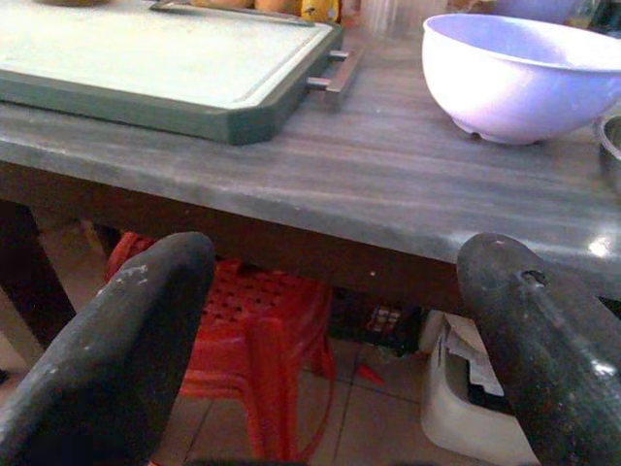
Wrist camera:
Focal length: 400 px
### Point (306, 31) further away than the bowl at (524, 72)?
yes

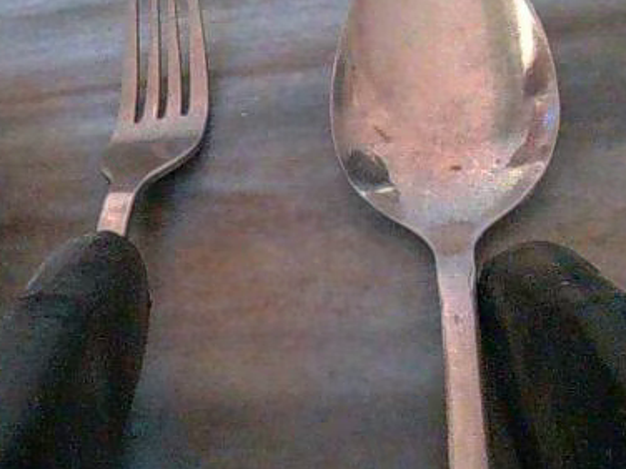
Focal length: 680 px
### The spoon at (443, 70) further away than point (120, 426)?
yes

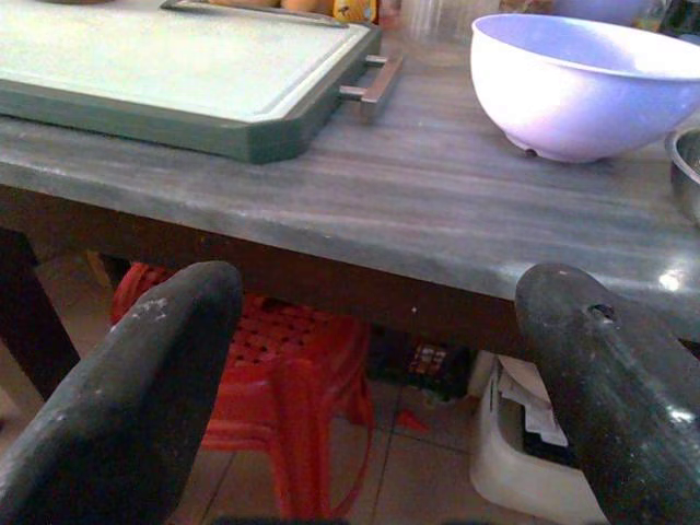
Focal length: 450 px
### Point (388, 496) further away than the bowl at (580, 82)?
yes

